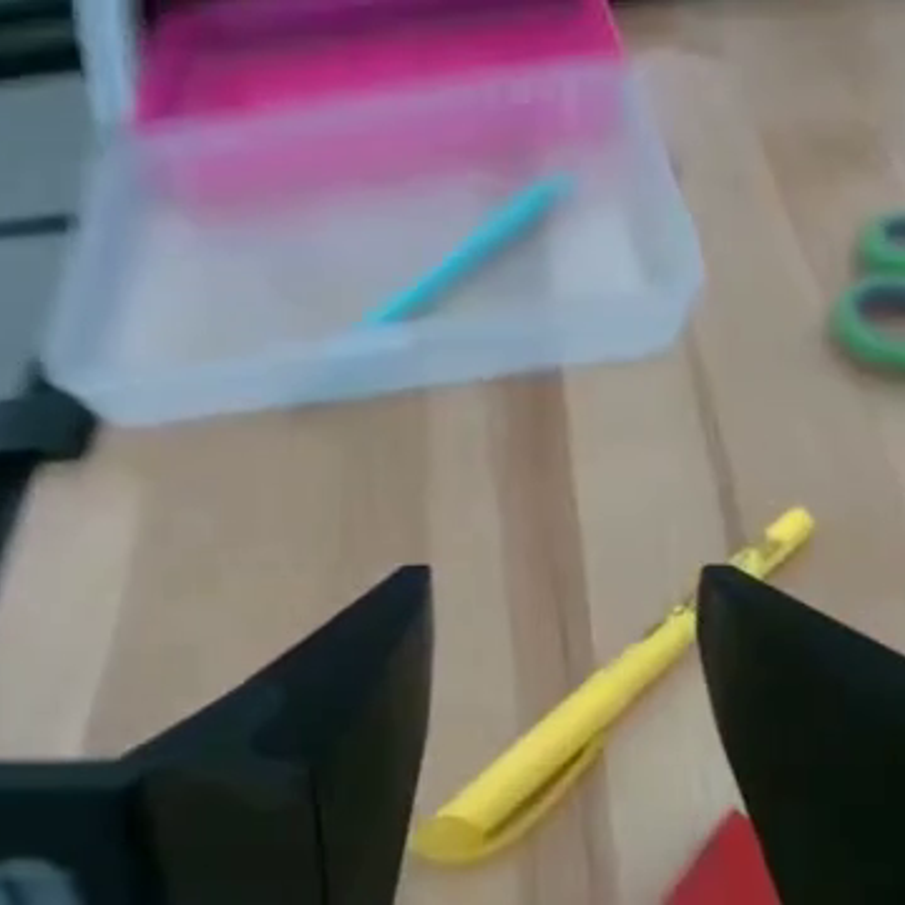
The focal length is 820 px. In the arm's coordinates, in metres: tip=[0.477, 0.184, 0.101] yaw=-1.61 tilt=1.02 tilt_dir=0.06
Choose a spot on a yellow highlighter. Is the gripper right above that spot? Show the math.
Yellow highlighter: pixel (496, 808)
Going straight down, the gripper lands at: (595, 811)
Offset right in the image ~ -0.023 m
Offset up in the image ~ -0.001 m
Image right, in the arm's axes = (cos(yaw), sin(yaw)) = (cos(-1.61), sin(-1.61)) = (-0.039, -0.999)
Image up, in the arm's axes = (-sin(yaw), cos(yaw)) = (0.999, -0.039)
Move = offset right * image right + offset up * image up = -0.023 * (-0.039, -0.999) + (-0.001) * (0.999, -0.039) = (0.000, 0.023) m
Target = tip + move = (0.477, 0.184) + (0.000, 0.023) = (0.477, 0.207) m
Distance to move = sqrt(0.000**2 + 0.023**2) = 0.023 m
Lined up (within 0.02 m)? 0.023 >= 0.02, so no
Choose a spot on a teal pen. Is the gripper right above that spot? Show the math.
Teal pen: pixel (509, 224)
Going straight down, the gripper lands at: (595, 811)
Offset right in the image ~ -0.018 m
Offset up in the image ~ 0.217 m
Image right, in the arm's axes = (cos(yaw), sin(yaw)) = (cos(-1.61), sin(-1.61)) = (-0.039, -0.999)
Image up, in the arm's axes = (-sin(yaw), cos(yaw)) = (0.999, -0.039)
Move = offset right * image right + offset up * image up = -0.018 * (-0.039, -0.999) + 0.217 * (0.999, -0.039) = (0.217, 0.010) m
Target = tip + move = (0.477, 0.184) + (0.217, 0.010) = (0.694, 0.194) m
Distance to move = sqrt(0.217**2 + 0.010**2) = 0.217 m
Lined up (within 0.02 m)? 0.217 >= 0.02, so no
